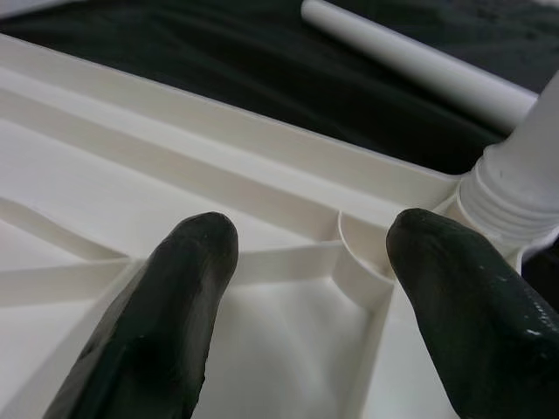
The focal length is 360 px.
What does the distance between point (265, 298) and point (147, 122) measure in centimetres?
15.5

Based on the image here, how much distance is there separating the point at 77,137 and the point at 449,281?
25.6 centimetres

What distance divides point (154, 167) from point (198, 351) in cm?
18.2

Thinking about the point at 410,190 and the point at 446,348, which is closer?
the point at 446,348

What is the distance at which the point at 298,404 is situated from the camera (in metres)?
0.148

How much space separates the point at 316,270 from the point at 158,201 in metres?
0.104

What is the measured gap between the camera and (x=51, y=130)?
24.9 centimetres

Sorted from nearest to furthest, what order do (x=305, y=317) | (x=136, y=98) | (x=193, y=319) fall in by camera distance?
(x=193, y=319) → (x=305, y=317) → (x=136, y=98)

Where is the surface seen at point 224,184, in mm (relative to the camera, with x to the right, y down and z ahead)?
(-36, -15, 218)

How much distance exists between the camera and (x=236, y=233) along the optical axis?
0.099 metres

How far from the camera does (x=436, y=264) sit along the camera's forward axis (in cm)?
7.5

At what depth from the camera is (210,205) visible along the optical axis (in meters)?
0.213

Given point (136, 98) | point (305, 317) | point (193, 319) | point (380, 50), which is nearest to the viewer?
point (193, 319)

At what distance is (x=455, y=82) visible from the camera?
0.992 feet

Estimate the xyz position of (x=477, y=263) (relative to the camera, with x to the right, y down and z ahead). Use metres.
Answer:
(0.037, 0.010, 0.066)

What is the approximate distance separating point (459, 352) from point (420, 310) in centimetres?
1.5

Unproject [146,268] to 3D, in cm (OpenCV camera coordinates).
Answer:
(-2.7, 1.1, 6.8)

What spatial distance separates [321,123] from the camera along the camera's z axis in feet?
0.942

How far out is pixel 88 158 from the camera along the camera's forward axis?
236mm

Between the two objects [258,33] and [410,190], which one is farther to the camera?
[258,33]

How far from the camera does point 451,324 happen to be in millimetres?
71

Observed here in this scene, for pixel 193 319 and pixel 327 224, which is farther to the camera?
pixel 327 224
